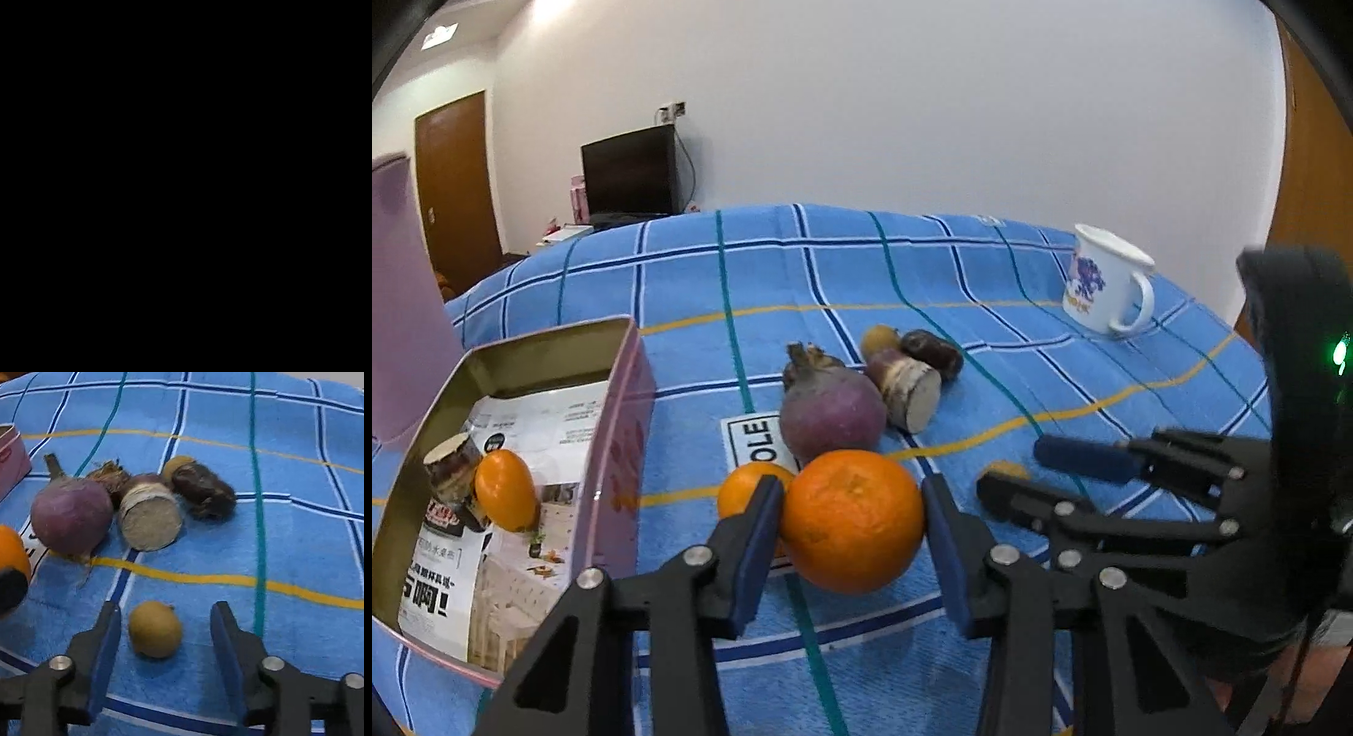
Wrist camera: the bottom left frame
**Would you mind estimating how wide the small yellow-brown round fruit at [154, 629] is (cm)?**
Best guess: 2.4 centimetres.

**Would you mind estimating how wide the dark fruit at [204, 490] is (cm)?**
Best guess: 3.0 centimetres.

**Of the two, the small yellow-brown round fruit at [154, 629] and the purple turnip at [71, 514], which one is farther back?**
Farther: the purple turnip

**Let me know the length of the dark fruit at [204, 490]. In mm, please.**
Estimated 48 millimetres.

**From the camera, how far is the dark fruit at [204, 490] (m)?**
The camera is 0.167 metres from the dark fruit at [204, 490].

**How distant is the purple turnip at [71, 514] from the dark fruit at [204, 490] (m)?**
Best guess: 0.079 metres.

